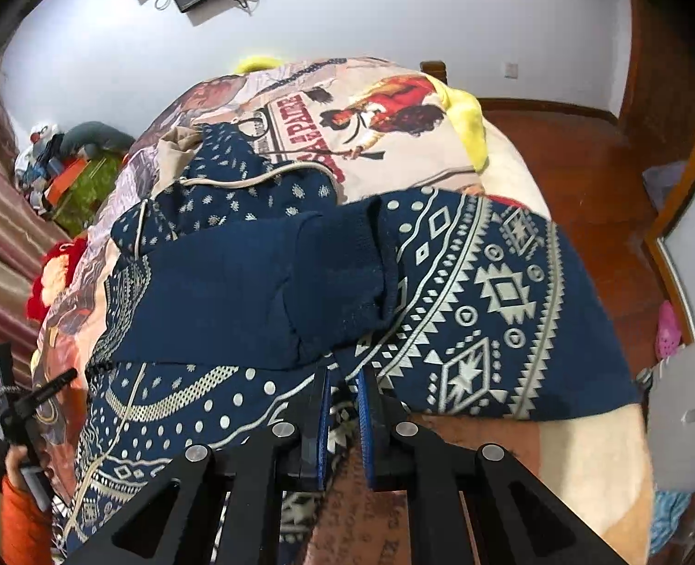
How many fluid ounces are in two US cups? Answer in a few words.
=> 16 fluid ounces
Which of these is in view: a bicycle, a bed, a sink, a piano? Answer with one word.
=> Bed
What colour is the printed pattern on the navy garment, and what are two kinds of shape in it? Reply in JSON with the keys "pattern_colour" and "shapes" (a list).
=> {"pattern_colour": "cream", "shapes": ["diamonds", "dots"]}
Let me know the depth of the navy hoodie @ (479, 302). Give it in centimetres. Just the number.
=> 14.4
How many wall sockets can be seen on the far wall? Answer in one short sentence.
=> There is one wall socket on the far wall.
